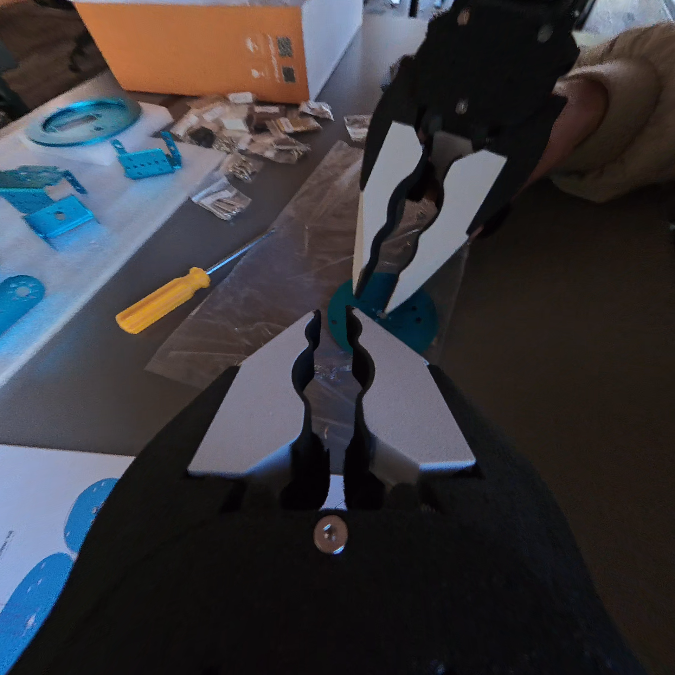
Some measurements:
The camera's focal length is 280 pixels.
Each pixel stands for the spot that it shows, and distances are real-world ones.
Euclidean the spot at pixel <311, 373>–the spot at pixel <22, 462> ... 19.6 cm
depth of the spot at pixel <395, 396> ... 8.3 cm
which farther the spot at pixel <311, 373> or the spot at pixel <22, 462> ... the spot at pixel <22, 462>
the spot at pixel <523, 31> depth estimate ... 13.4 cm
deeper object, the spot at pixel <461, 356> vs the spot at pixel <326, 47> ... the spot at pixel <326, 47>
